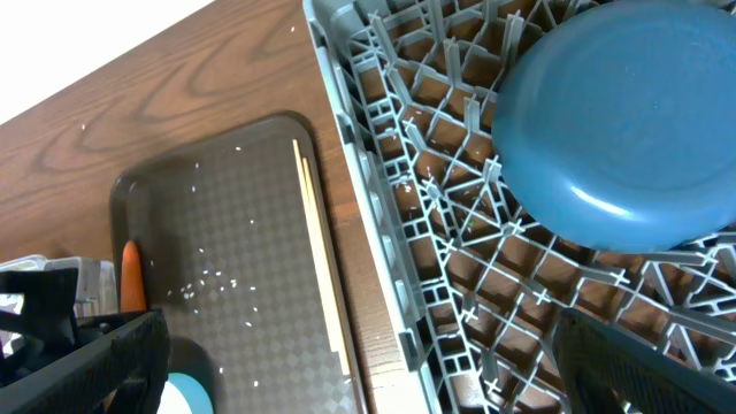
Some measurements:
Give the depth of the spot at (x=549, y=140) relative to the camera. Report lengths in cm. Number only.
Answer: 26.9
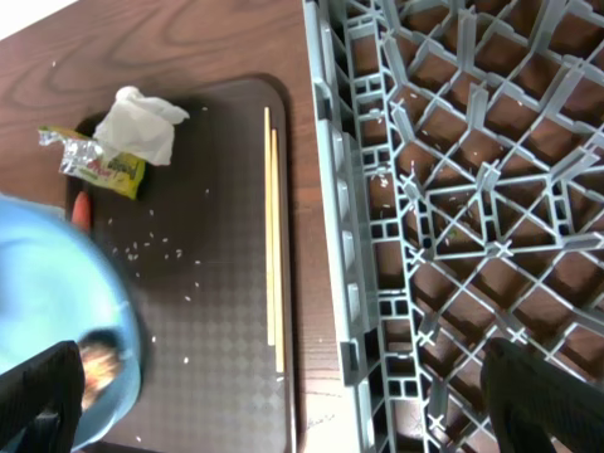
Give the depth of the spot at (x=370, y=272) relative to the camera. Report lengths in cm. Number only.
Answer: 35.1
